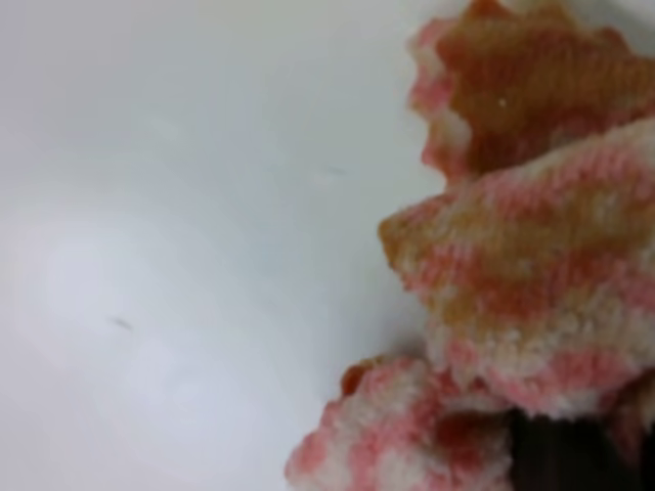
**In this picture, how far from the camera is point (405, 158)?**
I'd say 14.4 cm.

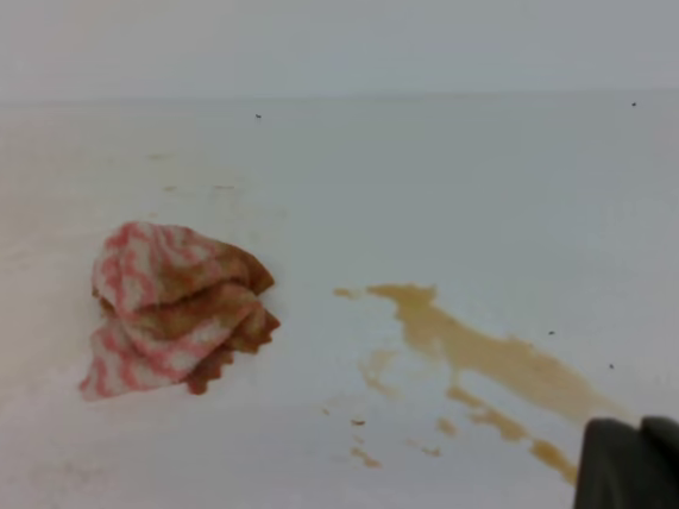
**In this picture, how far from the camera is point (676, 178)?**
I'd say 58.4 cm.

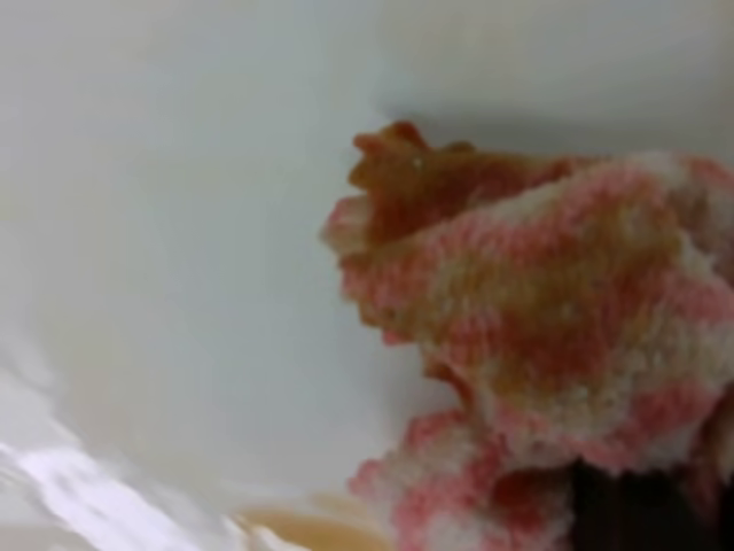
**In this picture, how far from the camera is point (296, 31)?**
I'd say 15.8 cm.

